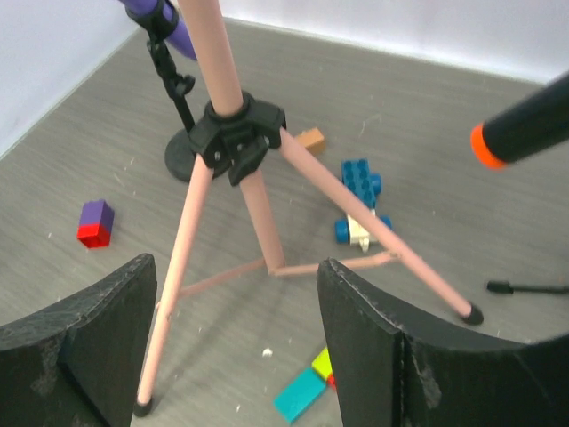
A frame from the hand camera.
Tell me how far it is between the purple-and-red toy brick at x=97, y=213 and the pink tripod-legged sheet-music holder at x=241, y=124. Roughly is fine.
around 36cm
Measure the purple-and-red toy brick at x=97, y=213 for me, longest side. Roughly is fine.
around 7cm
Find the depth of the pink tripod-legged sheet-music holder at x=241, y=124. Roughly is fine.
around 23cm
